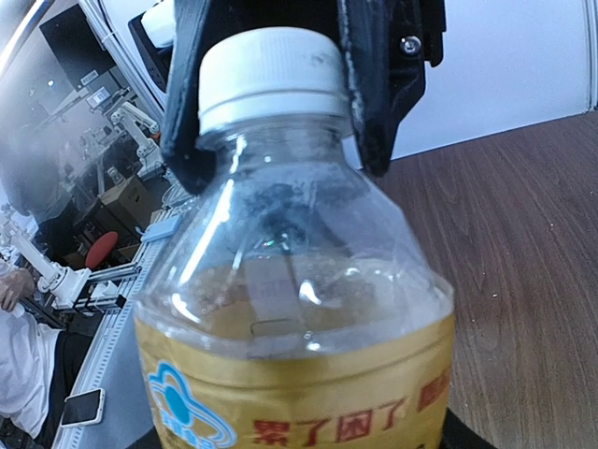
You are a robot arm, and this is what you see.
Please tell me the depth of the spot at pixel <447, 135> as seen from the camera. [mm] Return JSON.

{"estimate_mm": 640}

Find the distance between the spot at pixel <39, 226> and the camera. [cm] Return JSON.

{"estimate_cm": 203.8}

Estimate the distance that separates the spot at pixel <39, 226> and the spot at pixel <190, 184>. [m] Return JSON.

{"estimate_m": 2.963}

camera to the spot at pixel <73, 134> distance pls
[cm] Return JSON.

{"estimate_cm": 275.7}

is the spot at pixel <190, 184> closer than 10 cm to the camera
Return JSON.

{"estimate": true}

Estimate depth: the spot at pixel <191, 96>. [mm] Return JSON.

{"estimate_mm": 59}

